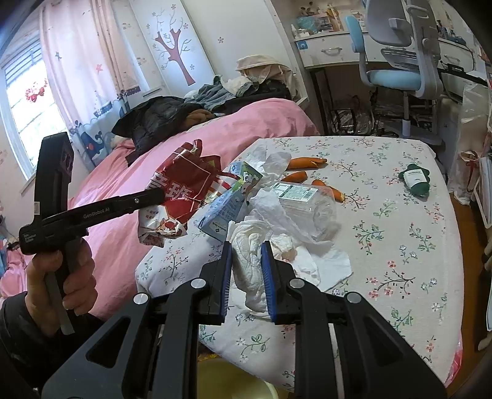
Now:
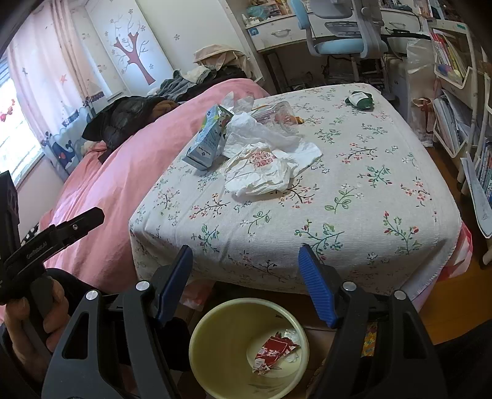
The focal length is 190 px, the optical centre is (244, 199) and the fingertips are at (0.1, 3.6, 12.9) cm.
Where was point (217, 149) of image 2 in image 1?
[237, 217]
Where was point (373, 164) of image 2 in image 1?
[400, 307]
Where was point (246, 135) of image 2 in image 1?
[270, 220]
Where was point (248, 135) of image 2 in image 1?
[273, 220]
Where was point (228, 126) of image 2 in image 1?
[252, 200]
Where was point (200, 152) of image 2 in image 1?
[213, 228]
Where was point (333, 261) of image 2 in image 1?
out of view
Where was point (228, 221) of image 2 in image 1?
[225, 332]
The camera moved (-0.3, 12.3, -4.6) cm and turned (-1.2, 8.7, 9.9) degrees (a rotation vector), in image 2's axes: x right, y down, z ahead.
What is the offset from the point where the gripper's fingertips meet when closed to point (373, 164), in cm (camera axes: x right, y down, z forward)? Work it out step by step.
Match in image 1: (400, 307)
Lens distortion: too large to triangulate
Depth ≈ 19.1 cm
Right of the camera ≈ 15.8 cm
Down from the camera ≈ -4.2 cm
Offset = (right, down, depth) - fingertips = (15.8, -4.2, 19.1) - (0.1, 3.6, 12.9) = (15.7, -7.8, 6.2) cm
If I closed now, would that point be between the fingertips? no
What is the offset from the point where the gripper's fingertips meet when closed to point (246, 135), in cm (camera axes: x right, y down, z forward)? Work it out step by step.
Match in image 1: (270, 220)
Lens distortion: small
Corrected for the turn = (270, 220) rotated by (1.2, -8.7, -9.9) degrees = (244, 214)
Shift in y = 214 - 135 = 79 px
Pixels from centre = 214 - 199 = 15 px
Depth = (focal length × move down - pixels from centre × move ahead) / shift = (190 × 12.3 - 15 × (-4.6)) / 79 = (2337 - (-69)) / 79 = 2406 / 79 = 30.5 cm
Right of the camera ≈ 0.2 cm
Down from the camera ≈ -10.7 cm
Offset = (right, down, depth) - fingertips = (0.2, -10.7, 30.5) - (0.1, 3.6, 12.9) = (0.1, -14.3, 17.6) cm
If I closed now, would that point be between the fingertips? no
